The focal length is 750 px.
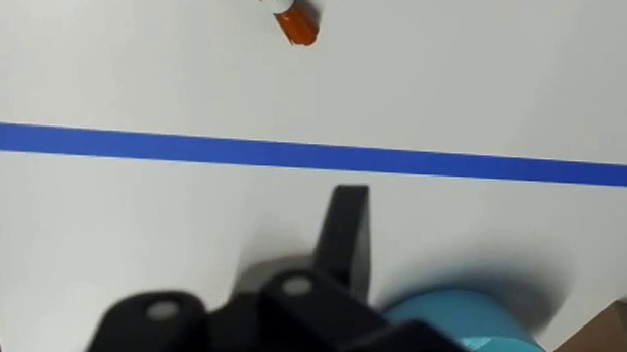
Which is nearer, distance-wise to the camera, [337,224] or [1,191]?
[337,224]

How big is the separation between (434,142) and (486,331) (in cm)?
19.1

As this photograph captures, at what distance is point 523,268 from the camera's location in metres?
0.65

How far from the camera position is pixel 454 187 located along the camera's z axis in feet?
1.82

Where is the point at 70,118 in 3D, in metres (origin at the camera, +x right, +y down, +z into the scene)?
(-0.143, -0.035, 0.474)

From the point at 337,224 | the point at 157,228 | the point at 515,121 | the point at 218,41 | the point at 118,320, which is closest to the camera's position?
the point at 118,320

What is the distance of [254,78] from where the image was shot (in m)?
0.46

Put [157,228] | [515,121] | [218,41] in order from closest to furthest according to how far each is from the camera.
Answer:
[218,41], [515,121], [157,228]

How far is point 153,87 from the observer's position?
460 mm

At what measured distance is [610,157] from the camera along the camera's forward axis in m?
0.54

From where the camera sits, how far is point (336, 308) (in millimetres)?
112

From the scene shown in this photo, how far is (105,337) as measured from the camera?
0.11 metres

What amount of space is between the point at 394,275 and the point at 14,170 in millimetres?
301

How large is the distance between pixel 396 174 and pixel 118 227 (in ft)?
0.65

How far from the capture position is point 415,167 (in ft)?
1.75

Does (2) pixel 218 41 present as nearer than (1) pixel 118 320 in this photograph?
No

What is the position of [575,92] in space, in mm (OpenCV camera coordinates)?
(177, -56, 486)

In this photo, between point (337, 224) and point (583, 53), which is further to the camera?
point (583, 53)

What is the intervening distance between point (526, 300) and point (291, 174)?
0.948ft

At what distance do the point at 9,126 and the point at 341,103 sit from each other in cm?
19.6

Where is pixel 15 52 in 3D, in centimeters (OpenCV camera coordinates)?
(-16.0, -6.8, 43.4)

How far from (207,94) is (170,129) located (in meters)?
0.04

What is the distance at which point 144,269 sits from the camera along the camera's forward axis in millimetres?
599
